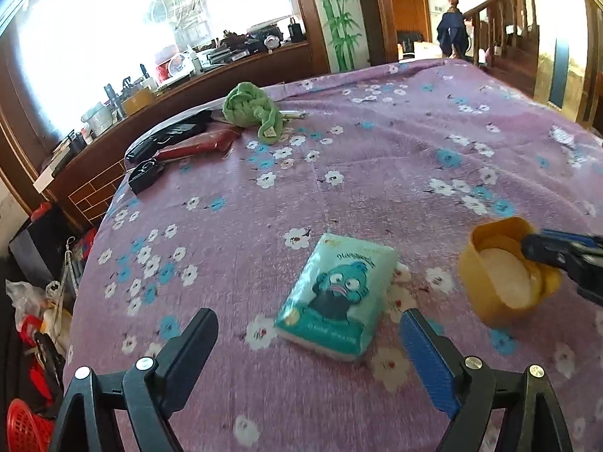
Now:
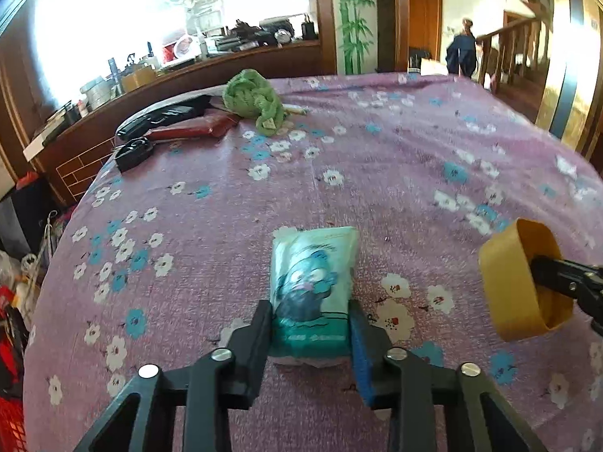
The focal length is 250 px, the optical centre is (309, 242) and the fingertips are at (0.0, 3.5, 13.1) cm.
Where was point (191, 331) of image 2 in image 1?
[220, 330]
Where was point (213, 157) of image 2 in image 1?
[222, 170]
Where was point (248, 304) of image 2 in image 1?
[267, 301]
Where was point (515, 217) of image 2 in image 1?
[511, 194]
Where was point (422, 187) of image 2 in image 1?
[418, 176]
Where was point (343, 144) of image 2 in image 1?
[341, 144]
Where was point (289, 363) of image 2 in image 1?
[307, 346]
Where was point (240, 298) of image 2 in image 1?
[261, 297]
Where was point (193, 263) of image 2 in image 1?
[216, 270]
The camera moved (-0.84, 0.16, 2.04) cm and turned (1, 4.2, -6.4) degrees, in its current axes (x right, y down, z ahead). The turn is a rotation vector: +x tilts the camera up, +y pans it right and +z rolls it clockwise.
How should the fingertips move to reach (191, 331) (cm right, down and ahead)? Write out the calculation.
Match in image 1: (220, 330)
Lens distortion: too large to triangulate
Depth by eye ≈ 13.6 cm
Right of the camera ≈ -7.4 cm
Down from the camera ≈ 5.6 cm
Offset = (right, down, depth) − fingertips = (-7.4, 5.6, 13.6) − (0.0, 3.5, 13.1) = (-7.4, 2.1, 0.5) cm
Between the fingers? no
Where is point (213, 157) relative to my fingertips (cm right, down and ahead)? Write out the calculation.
Match in image 1: (222, 170)
Lens distortion: too large to triangulate
Depth by eye ≈ 27.1 cm
Right of the camera ≈ -11.6 cm
Down from the camera ≈ -10.2 cm
Offset = (right, down, depth) − fingertips = (-11.6, -10.2, 27.1) − (0.0, 3.5, 13.1) = (-11.6, -13.7, 14.0) cm
Between the fingers? no
